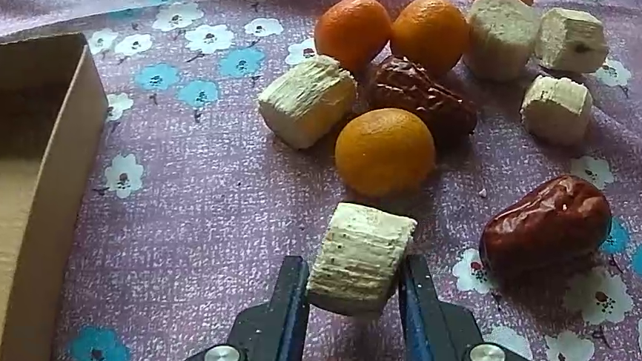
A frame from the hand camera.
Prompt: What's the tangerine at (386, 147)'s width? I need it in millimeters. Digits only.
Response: 34

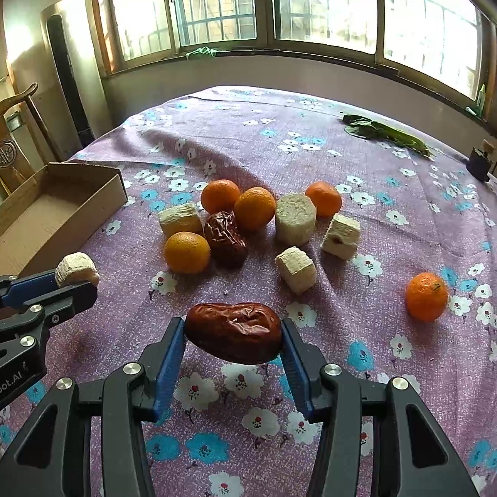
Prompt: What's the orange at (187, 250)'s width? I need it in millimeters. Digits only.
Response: 33

